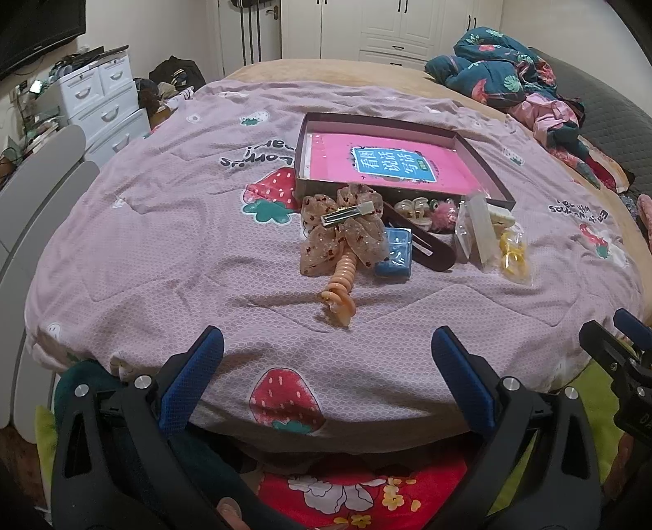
Of the two, the spot at pixel [250, 205] and the spot at pixel [215, 393], the farther is the spot at pixel [250, 205].
Comparing the spot at pixel [214, 354] and the spot at pixel [529, 155], the smaller distance from the camera belongs to the spot at pixel [214, 354].
The spot at pixel [500, 366] and the spot at pixel [266, 183] differ in depth, and the closer of them is the spot at pixel [500, 366].
From where the picture was taken, the spot at pixel [480, 227] is about 233 mm away.
